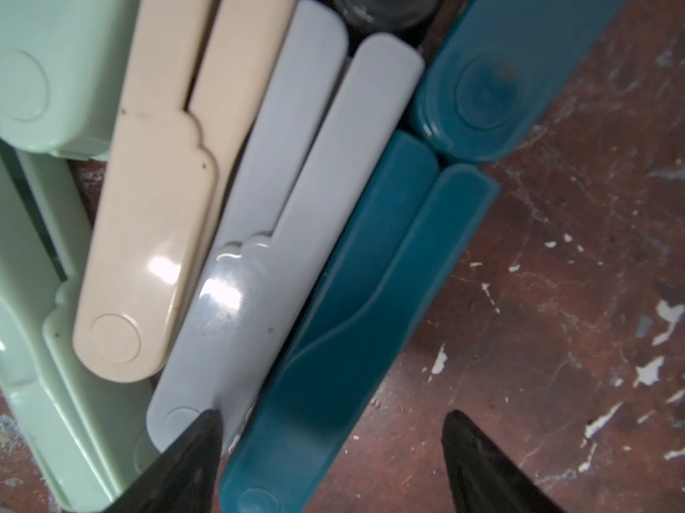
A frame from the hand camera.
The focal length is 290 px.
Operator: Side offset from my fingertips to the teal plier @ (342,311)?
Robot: right by 3 millimetres
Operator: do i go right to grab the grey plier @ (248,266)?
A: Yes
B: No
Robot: B
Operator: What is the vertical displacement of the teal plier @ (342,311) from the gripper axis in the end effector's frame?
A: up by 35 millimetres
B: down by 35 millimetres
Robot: A
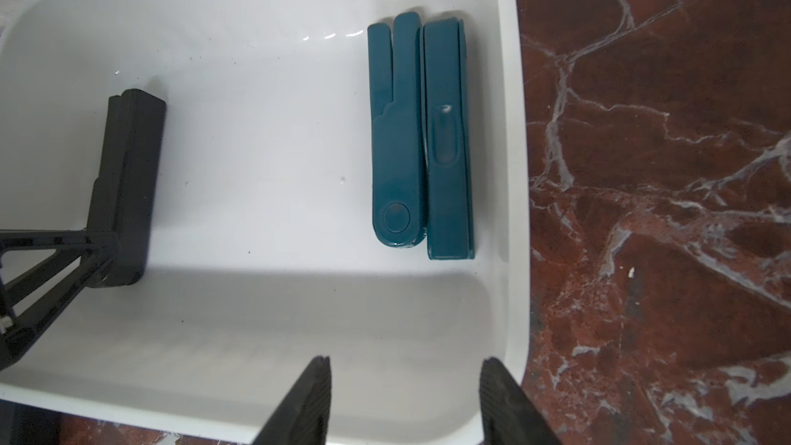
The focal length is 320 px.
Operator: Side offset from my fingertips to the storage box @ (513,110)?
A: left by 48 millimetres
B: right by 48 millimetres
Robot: B
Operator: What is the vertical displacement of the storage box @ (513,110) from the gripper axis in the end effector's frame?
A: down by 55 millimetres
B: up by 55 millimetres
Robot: B
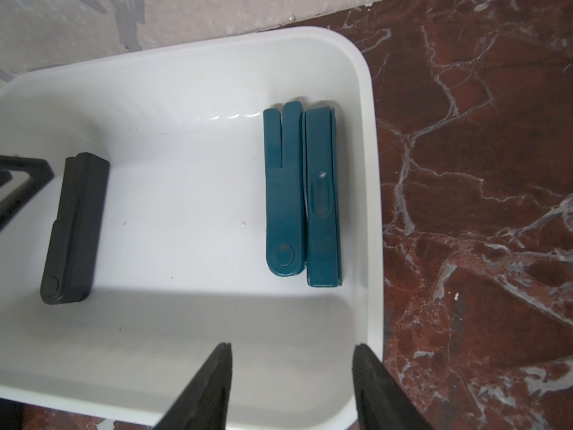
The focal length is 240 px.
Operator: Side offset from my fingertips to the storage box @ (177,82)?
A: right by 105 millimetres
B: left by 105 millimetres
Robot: B
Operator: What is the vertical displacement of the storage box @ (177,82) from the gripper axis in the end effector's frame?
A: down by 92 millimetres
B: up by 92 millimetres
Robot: B
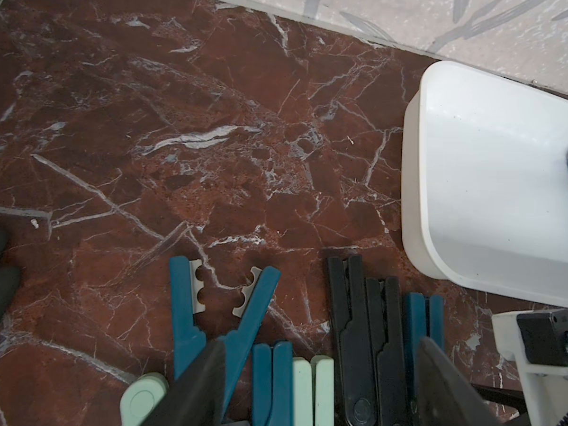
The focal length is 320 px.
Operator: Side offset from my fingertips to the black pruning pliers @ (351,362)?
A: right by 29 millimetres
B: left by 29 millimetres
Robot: A
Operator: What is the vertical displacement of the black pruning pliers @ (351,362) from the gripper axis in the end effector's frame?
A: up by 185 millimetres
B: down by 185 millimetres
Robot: B
